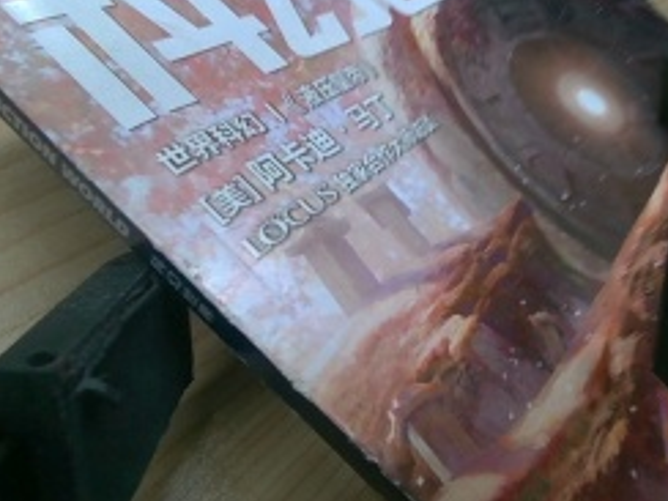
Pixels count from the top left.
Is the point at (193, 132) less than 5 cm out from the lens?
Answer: nope
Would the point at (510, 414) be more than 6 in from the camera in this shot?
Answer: nope
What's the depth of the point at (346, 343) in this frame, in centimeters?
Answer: approximately 8.2 cm
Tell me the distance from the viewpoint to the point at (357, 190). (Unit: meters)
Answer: approximately 0.095 m
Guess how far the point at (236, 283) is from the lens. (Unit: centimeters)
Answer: approximately 8.0 cm
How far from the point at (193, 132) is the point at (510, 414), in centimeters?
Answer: approximately 6.2 cm
